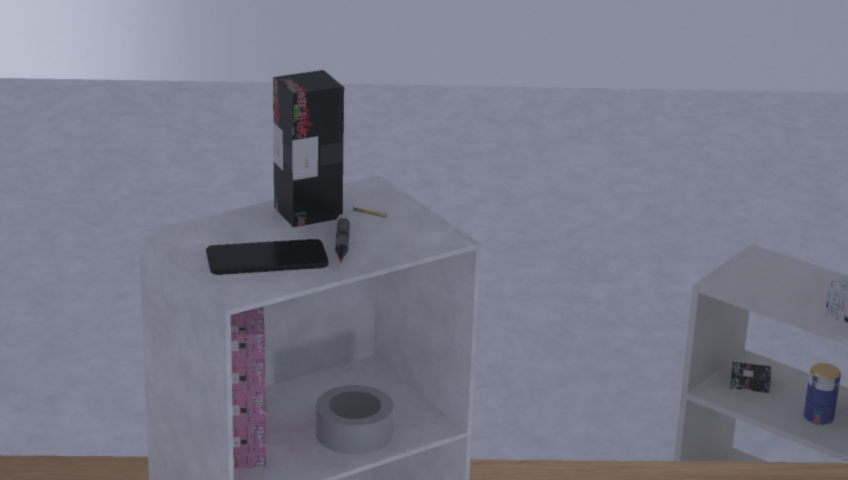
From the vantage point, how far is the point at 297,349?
2.73 metres

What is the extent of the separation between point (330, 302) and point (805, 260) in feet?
11.21

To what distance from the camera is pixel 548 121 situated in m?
6.85

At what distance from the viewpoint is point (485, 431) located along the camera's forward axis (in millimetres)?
4867

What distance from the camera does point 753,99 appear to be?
7.12 metres

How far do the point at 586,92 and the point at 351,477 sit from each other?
14.474ft

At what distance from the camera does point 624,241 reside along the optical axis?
5.94 m

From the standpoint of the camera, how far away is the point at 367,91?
23.187 ft

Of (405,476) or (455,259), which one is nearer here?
(455,259)

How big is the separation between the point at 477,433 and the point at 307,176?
2.46m

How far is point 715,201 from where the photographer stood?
6243mm

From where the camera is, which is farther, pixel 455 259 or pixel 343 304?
pixel 343 304

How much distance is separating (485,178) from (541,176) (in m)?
0.20

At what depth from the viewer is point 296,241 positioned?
2462mm

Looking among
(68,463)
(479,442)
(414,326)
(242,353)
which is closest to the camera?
(242,353)

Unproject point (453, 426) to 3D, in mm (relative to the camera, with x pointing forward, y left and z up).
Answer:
(2636, -43, -272)

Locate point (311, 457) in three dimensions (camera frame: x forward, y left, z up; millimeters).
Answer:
(2551, 159, -307)
